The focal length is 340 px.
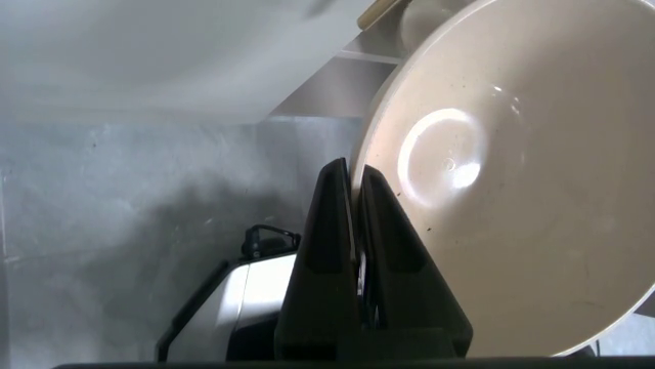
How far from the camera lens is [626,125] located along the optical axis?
0.163 metres

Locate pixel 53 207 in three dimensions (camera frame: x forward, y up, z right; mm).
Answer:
(603, -35, -500)

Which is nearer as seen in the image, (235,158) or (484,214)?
(484,214)

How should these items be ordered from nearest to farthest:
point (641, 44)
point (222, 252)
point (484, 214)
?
point (641, 44)
point (484, 214)
point (222, 252)

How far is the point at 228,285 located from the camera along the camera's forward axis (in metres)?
0.512

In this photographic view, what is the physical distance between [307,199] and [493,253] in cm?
67.3

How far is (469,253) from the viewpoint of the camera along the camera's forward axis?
19.1 centimetres

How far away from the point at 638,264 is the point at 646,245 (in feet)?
0.034

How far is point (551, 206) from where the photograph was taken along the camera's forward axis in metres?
0.188

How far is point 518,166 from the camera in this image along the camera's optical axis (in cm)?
19.3

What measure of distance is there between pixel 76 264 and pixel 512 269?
28.55 inches

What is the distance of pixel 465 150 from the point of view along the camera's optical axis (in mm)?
190

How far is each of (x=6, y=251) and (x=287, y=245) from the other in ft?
1.596

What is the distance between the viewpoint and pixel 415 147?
7.12 inches

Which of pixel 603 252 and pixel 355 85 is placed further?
pixel 355 85

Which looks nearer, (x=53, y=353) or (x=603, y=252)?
(x=603, y=252)

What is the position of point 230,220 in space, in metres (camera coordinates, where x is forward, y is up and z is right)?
(0.753, -0.074, -0.217)

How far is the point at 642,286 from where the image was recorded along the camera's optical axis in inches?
6.12

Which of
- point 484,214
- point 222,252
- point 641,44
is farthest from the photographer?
point 222,252

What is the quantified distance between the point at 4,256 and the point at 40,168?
0.528ft

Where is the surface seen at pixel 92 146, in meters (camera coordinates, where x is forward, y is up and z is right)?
(0.631, 0.081, -0.448)

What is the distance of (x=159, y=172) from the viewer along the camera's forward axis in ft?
2.248

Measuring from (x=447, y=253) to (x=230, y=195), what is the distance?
24.94 inches
